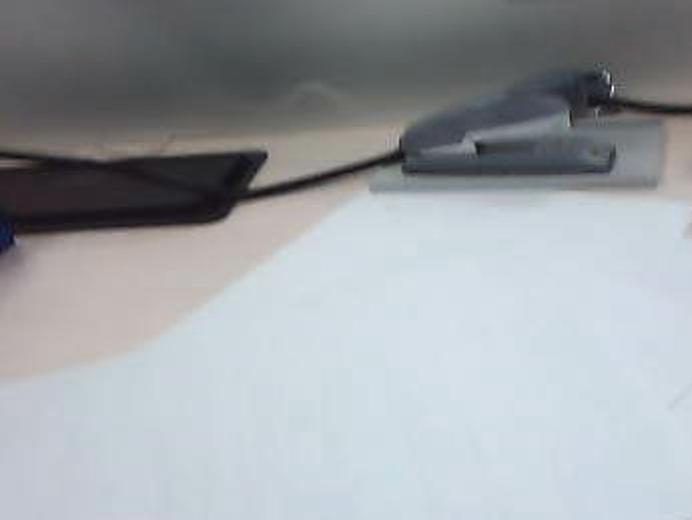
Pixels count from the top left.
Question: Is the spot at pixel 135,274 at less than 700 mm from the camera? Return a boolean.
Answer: True

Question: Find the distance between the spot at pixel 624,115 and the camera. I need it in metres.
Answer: About 0.616 m

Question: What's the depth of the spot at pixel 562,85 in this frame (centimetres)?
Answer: About 54.0 cm

